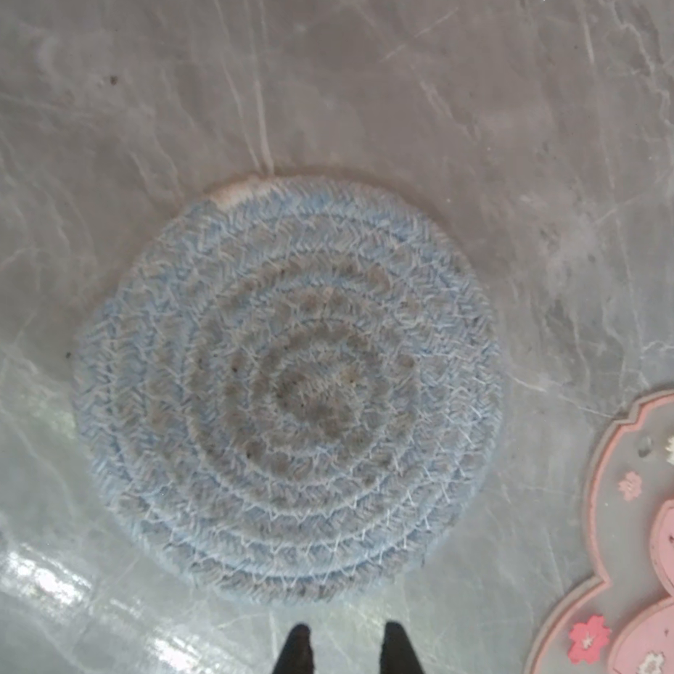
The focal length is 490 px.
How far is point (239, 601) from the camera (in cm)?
13.1
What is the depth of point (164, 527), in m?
0.125
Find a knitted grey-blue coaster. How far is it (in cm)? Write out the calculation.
Position in the image: (289, 356)
Edge pixels: (157, 557), (434, 223)
Apparent span = sqrt((434 - 157)^2 + (557 - 223)^2) = 434 px
Physical span: about 10.8 cm
Distance from the camera = focal length * physical span / apparent span = 490 * 10.8 / 434 = 12.2 cm
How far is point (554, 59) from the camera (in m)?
0.130
